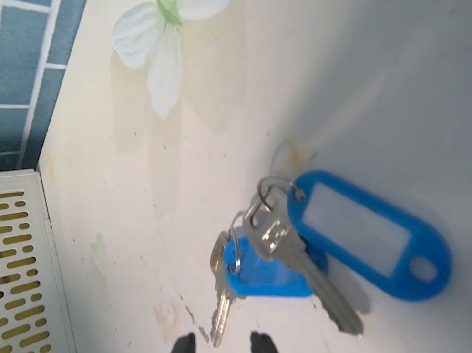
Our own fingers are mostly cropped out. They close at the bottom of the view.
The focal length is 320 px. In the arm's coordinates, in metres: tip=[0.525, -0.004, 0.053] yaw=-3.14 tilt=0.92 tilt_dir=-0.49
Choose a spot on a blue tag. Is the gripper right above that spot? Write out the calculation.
Blue tag: at (393, 249)
Spot straight below the gripper: (296, 305)
Error right in the picture ≈ 0.033 m
Error up in the picture ≈ 0.028 m
Picture right, in the arm's axes = (cos(yaw), sin(yaw)) = (cos(-3.14), sin(-3.14)) = (-1.000, -0.002)
Picture up, in the arm's axes = (-sin(yaw), cos(yaw)) = (0.002, -1.000)
Move = error right * picture right + error up * picture up = 0.033 * (-1.000, -0.002) + 0.028 * (0.002, -1.000) = (-0.033, -0.028) m
Target = tip + move = (0.525, -0.004) + (-0.033, -0.028) = (0.492, -0.032) m
Length of the move = sqrt((-0.033)^2 + (-0.028)^2) = 0.043 m
Lined up (within 0.02 m)? 0.043 >= 0.02, so no
